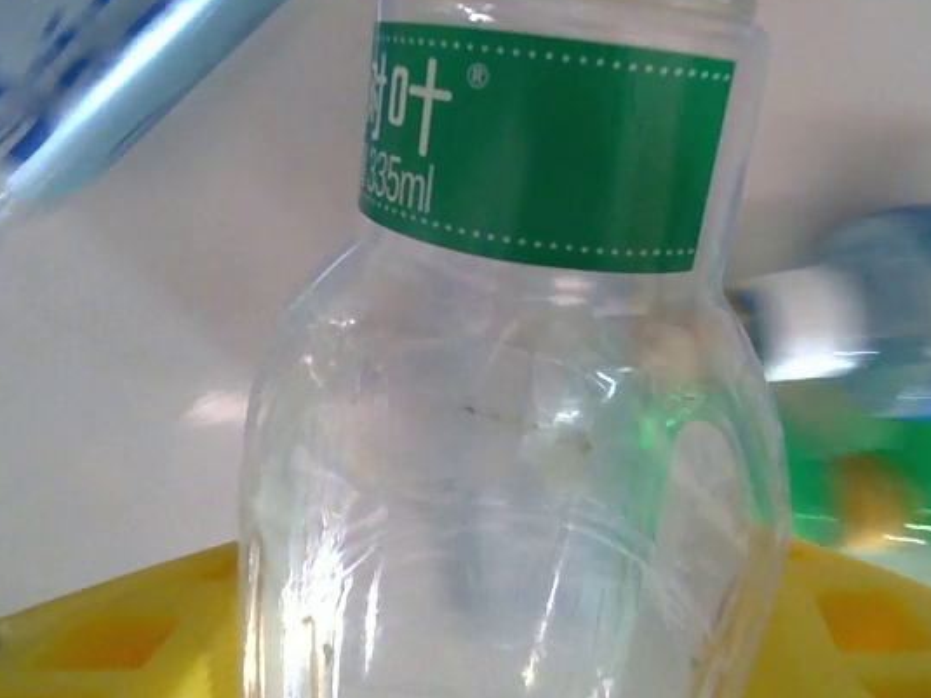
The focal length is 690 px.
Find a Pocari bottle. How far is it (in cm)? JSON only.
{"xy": [910, 308], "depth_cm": 17.4}
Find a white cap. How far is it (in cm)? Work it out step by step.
Location: (810, 314)
Edges: (789, 271), (824, 377)
Span in the image = √((824 - 789)² + (377 - 271)²) = 112 px
Physical span ≈ 3.0 cm
Depth = focal length · physical span / span in the image = 690 · 3.0 / 112 = 18.5 cm
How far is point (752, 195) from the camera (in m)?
0.216
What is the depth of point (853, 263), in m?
0.185
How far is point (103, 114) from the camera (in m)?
0.128
